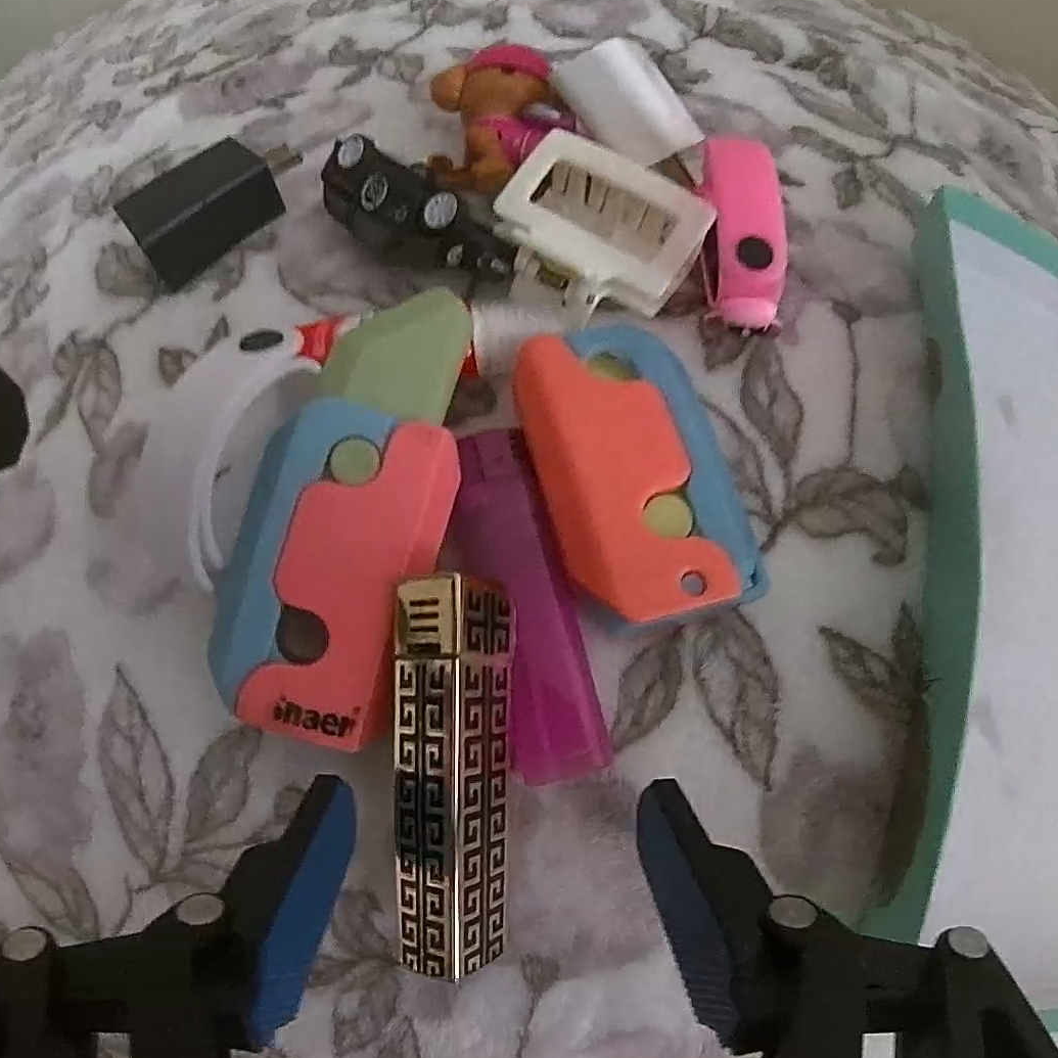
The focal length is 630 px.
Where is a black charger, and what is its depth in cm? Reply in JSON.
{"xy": [198, 205], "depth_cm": 15.4}
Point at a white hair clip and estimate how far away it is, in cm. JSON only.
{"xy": [602, 211], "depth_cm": 14.2}
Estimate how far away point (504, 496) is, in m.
0.137
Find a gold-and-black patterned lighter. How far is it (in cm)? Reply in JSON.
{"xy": [454, 783], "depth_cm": 11.0}
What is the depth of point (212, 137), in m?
0.199
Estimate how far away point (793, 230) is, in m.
0.155
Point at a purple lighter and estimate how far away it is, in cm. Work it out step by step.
Pixel: (531, 619)
Edge pixels: (466, 436), (573, 779)
Size in pixels = sqrt((573 - 466)^2 + (779 - 436)^2) = 359 px
True size: about 8.0 cm
Depth = focal length * true size / size in pixels = 630 * 8.0 / 359 = 14.0 cm
